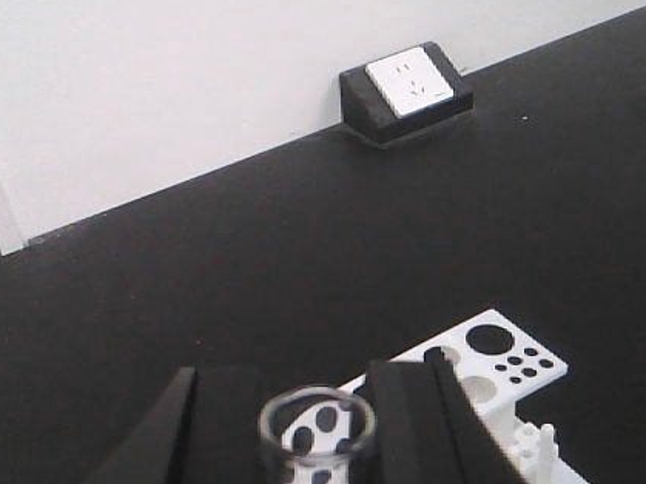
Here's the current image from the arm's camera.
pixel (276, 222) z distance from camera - 814 millimeters
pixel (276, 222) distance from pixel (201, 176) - 153 millimeters
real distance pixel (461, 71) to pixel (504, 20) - 92 millimeters
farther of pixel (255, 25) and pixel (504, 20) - pixel (504, 20)
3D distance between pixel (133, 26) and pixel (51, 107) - 119 millimeters
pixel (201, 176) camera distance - 916 millimeters
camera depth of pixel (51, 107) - 783 millimeters
